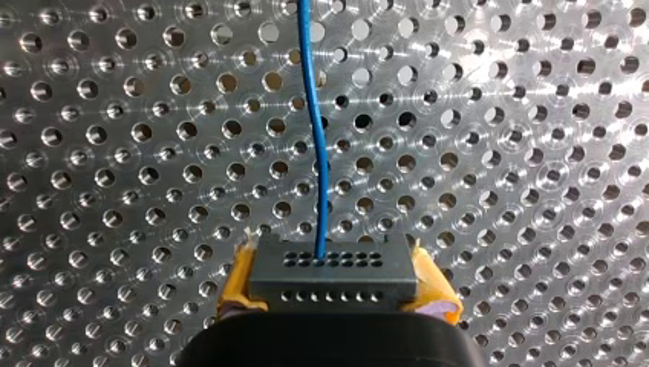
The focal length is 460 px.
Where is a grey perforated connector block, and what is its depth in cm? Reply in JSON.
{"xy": [362, 279], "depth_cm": 11.8}
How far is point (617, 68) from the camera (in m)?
0.207
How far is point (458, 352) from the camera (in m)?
0.077
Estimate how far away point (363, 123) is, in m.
0.217
